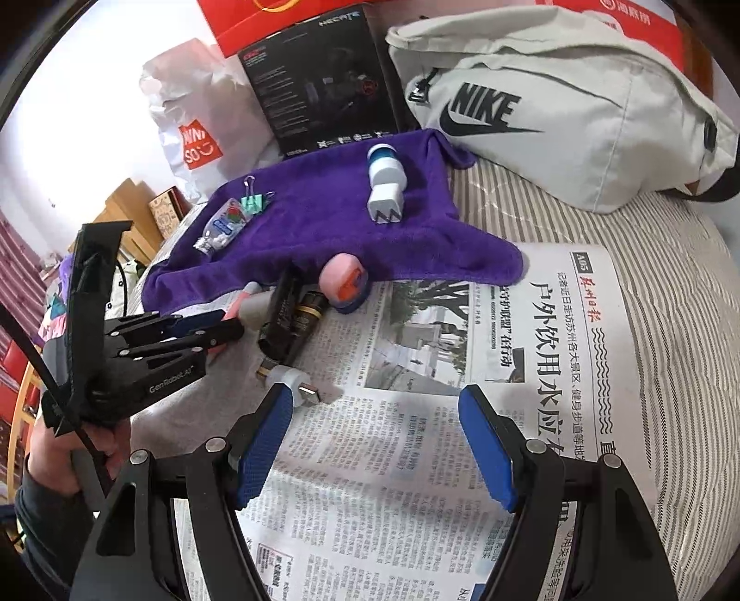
Is the surface at (296, 450) nearer the camera than the black box seen at (324, 79), or is it the reverse?
=> The surface at (296, 450).
depth from camera for the pale grey bag seen at (555, 107)
=> 15.6 cm.
The newspaper seen at (416, 463) is how far from the camera?
=> 13.2 cm.
Less than 45 cm from the camera: is that where the surface at (402, 336) is?
=> Yes.
In this picture, how far from the camera is the surface at (337, 332)?
=> 20.0 cm.
Which one is farther, camera-wise: the surface at (262, 116) or the surface at (445, 374)?
=> The surface at (262, 116).
Let me know the depth of the surface at (567, 295).
=> 16.0 cm.
